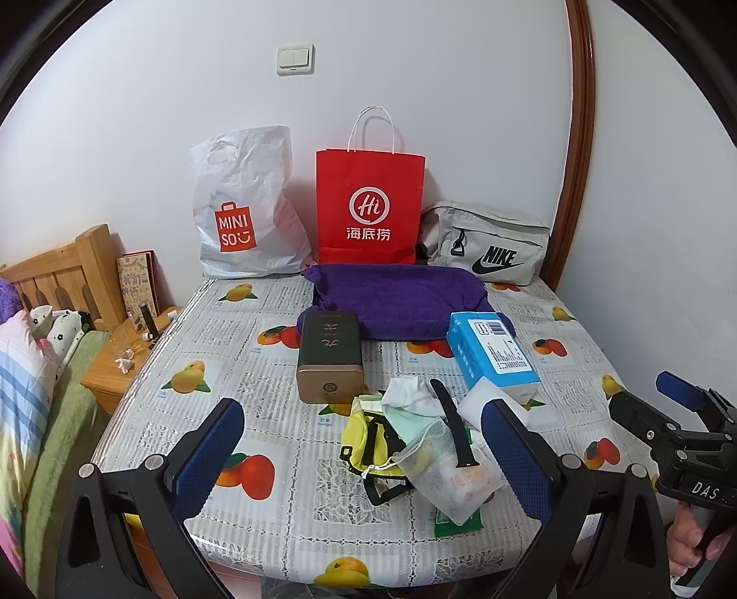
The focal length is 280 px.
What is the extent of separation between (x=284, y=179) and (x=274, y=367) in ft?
1.151

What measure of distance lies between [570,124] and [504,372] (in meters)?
0.813

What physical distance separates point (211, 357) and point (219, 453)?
37.1cm

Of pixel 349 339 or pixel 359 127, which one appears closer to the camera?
pixel 349 339

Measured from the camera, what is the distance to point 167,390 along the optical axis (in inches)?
12.63

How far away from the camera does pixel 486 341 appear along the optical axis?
383mm

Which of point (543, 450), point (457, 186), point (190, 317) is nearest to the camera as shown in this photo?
point (543, 450)

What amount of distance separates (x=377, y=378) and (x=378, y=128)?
57.3cm

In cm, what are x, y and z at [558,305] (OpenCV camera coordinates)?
(48.9, 0.8, 61.0)

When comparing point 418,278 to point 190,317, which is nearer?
point 190,317

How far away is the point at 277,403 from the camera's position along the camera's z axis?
33.7 centimetres

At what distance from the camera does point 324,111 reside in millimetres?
571

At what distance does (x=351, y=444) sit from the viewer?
10.19 inches

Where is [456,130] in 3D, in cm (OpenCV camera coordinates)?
(22.6, -43.7, 61.3)

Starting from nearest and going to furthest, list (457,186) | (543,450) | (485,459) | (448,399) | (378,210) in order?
(543,450), (485,459), (448,399), (378,210), (457,186)

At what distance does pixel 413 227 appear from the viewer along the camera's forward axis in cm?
61.4

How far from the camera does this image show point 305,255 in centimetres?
63.4

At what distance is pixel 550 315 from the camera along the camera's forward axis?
1.871 ft

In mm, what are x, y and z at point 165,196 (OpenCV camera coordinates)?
(-579, -308, 623)

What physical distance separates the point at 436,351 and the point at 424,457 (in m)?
0.212

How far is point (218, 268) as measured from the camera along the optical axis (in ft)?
1.901

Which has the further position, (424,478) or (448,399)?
(448,399)

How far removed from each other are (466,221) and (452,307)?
218 mm
